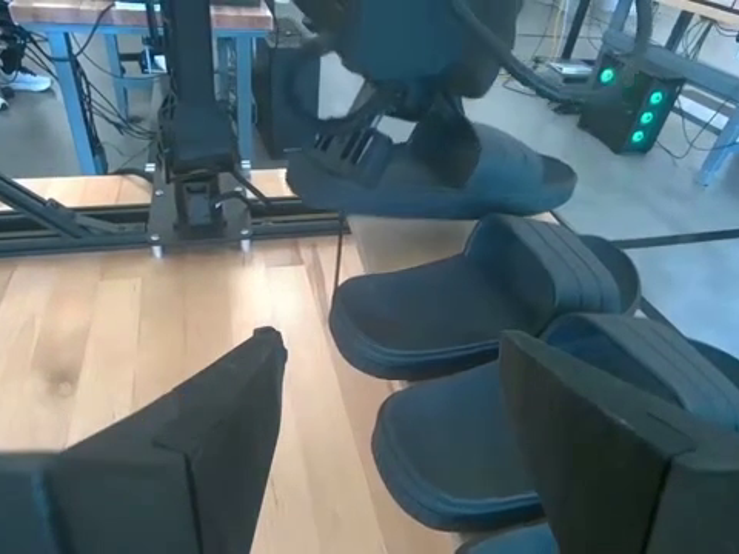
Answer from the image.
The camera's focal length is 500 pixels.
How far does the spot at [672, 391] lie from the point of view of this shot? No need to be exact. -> 0.24 m
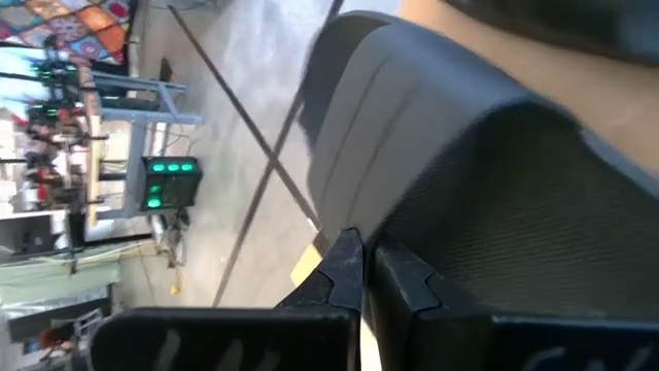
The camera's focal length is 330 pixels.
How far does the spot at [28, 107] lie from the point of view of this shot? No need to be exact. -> 2.60 m
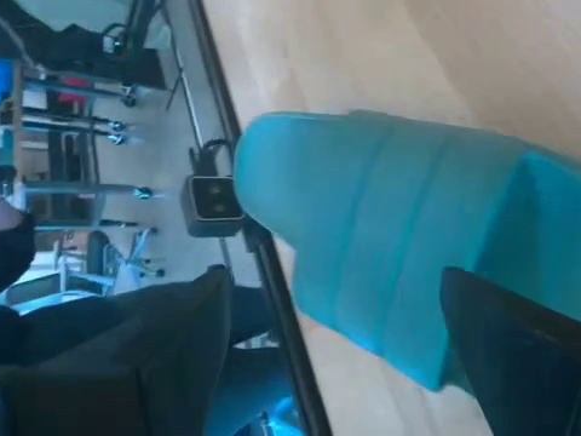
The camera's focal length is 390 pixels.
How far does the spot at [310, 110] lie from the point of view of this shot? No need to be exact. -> 0.28 m
